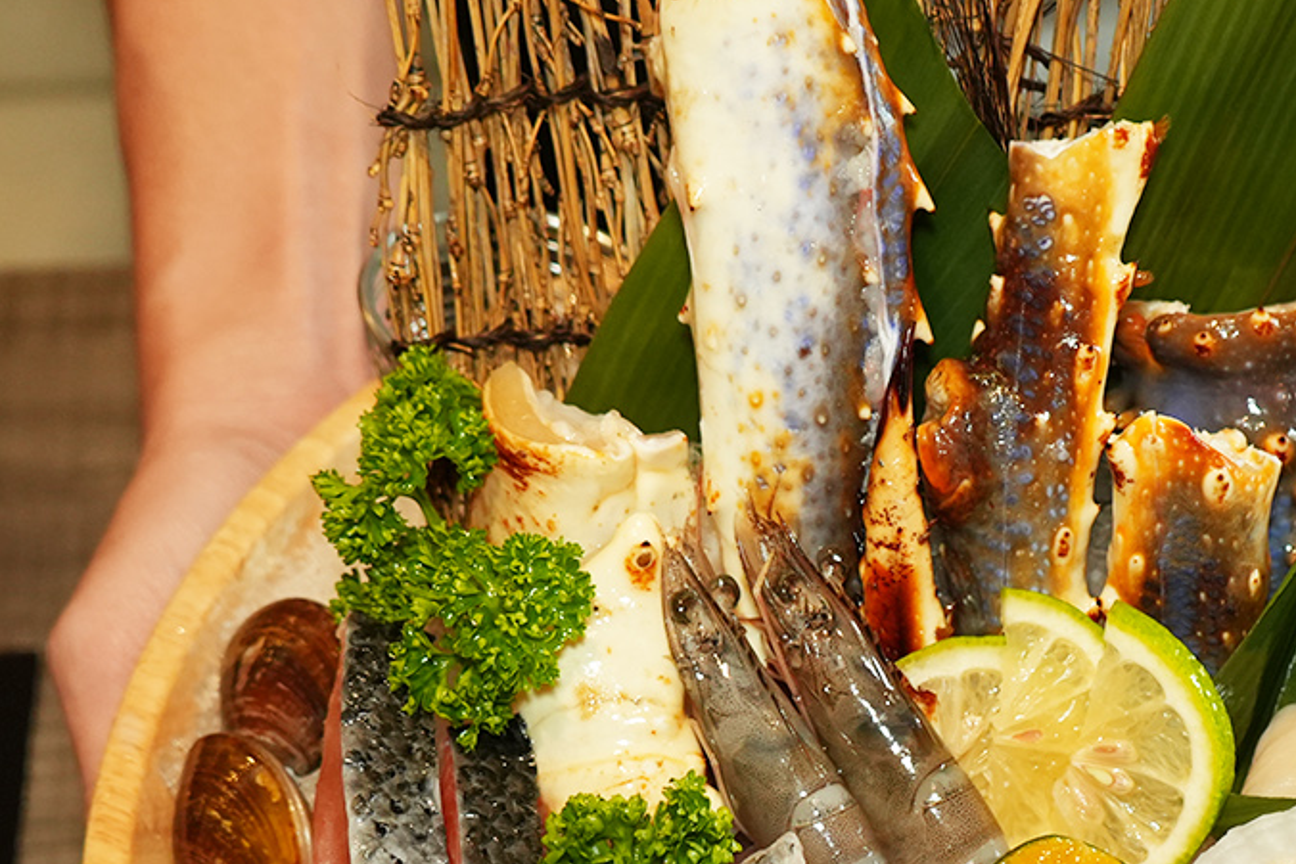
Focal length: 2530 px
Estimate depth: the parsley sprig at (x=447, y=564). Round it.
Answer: 48 centimetres
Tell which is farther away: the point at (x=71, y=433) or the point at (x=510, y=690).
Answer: the point at (x=71, y=433)
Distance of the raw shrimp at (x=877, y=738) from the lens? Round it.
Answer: 51 centimetres
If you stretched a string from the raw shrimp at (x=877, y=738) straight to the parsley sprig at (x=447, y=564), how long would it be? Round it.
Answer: 9 centimetres
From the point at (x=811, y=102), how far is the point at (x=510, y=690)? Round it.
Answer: 13 centimetres
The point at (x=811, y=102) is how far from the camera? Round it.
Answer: 49 centimetres
